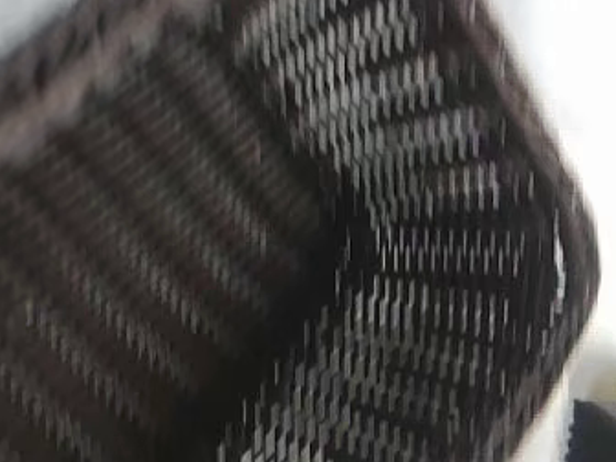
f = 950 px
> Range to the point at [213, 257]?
roughly 40.5 cm
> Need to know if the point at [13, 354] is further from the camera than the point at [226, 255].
no
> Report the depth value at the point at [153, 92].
roughly 40.0 cm
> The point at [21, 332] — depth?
roughly 34.9 cm
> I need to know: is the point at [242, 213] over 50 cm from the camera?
no
